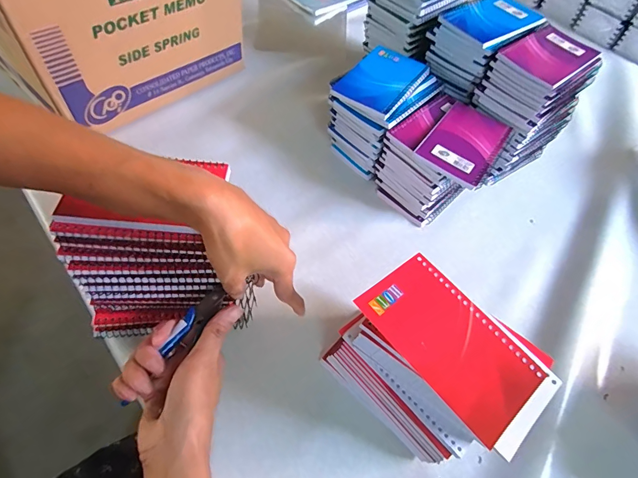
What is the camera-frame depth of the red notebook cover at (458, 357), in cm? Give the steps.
Edges: (389, 273), (531, 427)
Physical span parallel to the image plane ≈ 15.7 cm
Span in pixels = √((531 − 389)² + (427 − 273)²) = 209 px
Focal length ≈ 380 px
Distance = focal length × physical span ÷ span in pixels = 380 × 15.7 ÷ 209 = 28.5 cm
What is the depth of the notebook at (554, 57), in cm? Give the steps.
Edges: (497, 54), (599, 59)
Physical span parallel to the image plane ≈ 13.2 cm
Span in pixels = √((599 − 497)² + (59 − 54)²) = 102 px
Distance = focal length × physical span ÷ span in pixels = 380 × 13.2 ÷ 102 = 49.2 cm
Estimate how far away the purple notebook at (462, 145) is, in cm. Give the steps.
Edges: (482, 113), (444, 174)
Physical span parallel to the image plane ≈ 9.0 cm
Span in pixels = √((482 − 444)² + (174 − 113)²) = 72 px
Distance = focal length × physical span ÷ span in pixels = 380 × 9.0 ÷ 72 = 47.5 cm
